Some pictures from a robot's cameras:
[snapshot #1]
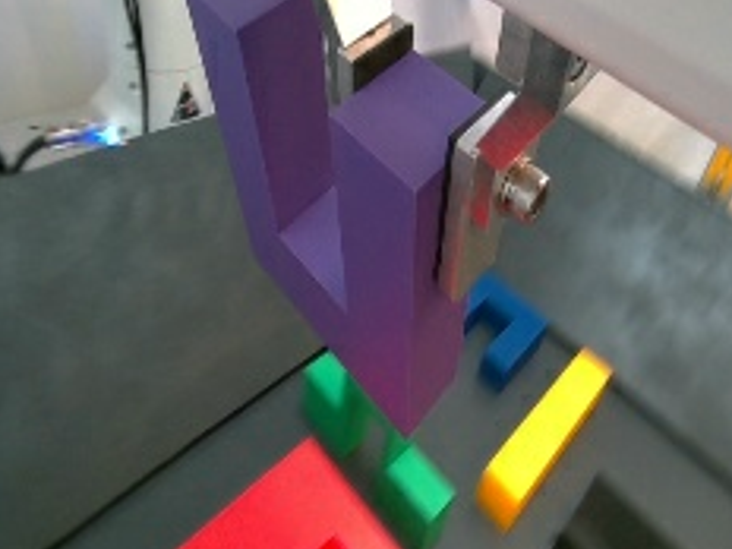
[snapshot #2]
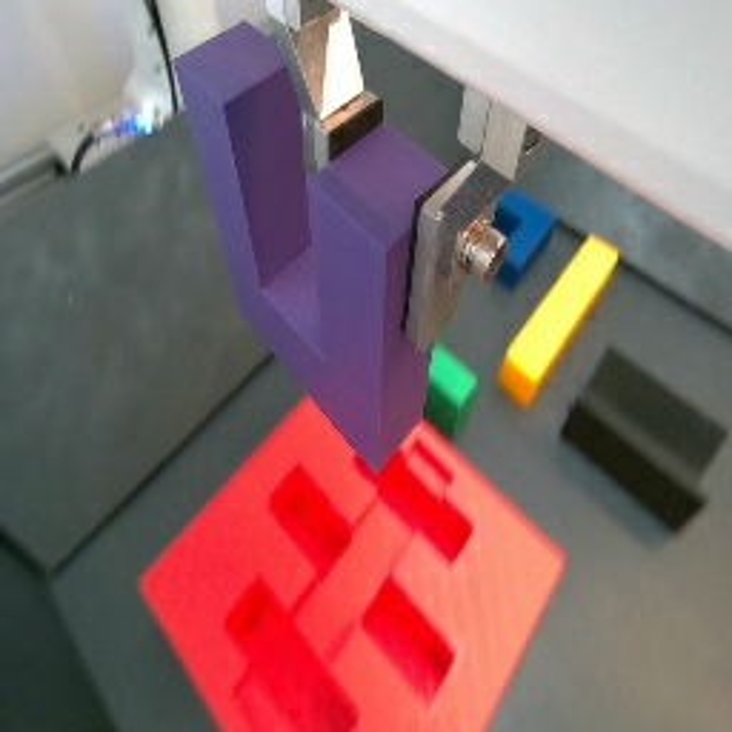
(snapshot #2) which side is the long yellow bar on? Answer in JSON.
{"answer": "right"}
